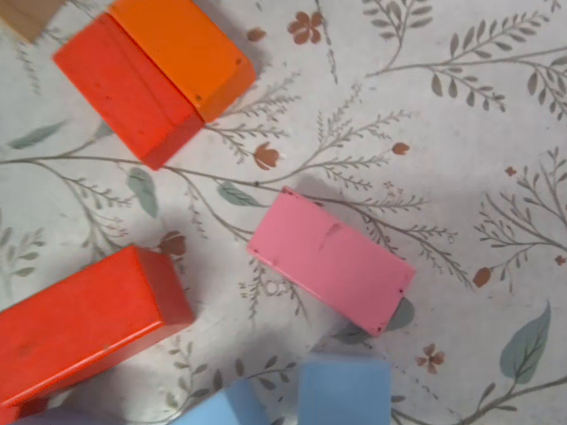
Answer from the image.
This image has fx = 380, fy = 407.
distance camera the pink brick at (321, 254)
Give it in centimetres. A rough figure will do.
14 centimetres.
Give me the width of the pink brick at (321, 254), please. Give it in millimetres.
28 millimetres.
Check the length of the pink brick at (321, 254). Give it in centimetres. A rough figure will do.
6 centimetres.
